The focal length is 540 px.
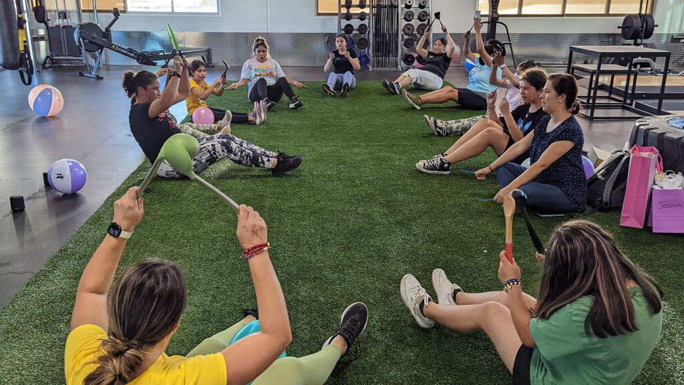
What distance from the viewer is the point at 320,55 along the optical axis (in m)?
12.0

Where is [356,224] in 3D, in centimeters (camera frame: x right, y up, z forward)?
(9, -21, 356)

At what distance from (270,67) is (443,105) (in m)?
2.41

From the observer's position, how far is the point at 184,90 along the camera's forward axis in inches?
165

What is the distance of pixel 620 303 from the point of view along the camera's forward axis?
57.9 inches

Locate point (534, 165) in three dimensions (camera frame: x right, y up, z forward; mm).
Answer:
(1255, 177, 3551)

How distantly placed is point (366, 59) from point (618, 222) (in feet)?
26.5

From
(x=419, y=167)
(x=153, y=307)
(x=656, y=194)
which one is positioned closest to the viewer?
(x=153, y=307)

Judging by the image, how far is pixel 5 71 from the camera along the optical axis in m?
10.6

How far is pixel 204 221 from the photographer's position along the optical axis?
11.8 feet

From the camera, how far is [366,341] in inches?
93.9

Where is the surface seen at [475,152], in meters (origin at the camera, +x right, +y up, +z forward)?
(1.10, 0.33, 4.48)

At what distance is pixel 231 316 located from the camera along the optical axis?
254 centimetres

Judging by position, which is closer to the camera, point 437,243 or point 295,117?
point 437,243

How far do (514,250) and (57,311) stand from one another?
2451 mm

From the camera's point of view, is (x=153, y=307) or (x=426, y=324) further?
(x=426, y=324)

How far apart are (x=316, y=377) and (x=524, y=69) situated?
3.91 meters

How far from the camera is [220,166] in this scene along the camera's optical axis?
15.9 ft

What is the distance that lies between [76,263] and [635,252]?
10.6 feet

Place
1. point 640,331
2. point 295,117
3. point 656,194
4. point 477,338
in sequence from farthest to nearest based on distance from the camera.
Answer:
point 295,117
point 656,194
point 477,338
point 640,331

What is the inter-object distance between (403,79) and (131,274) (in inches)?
295

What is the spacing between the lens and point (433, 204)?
155 inches

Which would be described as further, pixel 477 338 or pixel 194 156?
pixel 477 338
